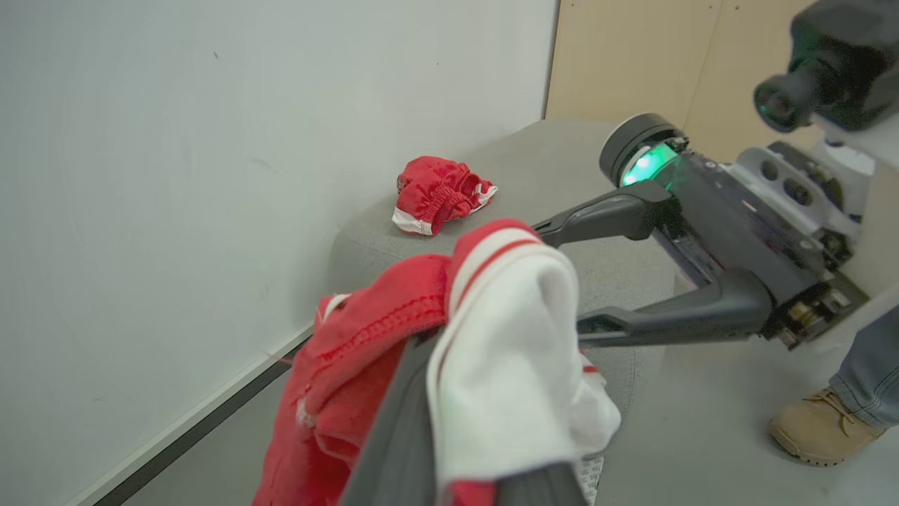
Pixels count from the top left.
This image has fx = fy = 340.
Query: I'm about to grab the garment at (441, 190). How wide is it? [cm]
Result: 16
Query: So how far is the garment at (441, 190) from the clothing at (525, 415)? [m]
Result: 0.50
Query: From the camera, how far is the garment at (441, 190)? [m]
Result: 0.54
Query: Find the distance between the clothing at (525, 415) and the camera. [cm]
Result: 6
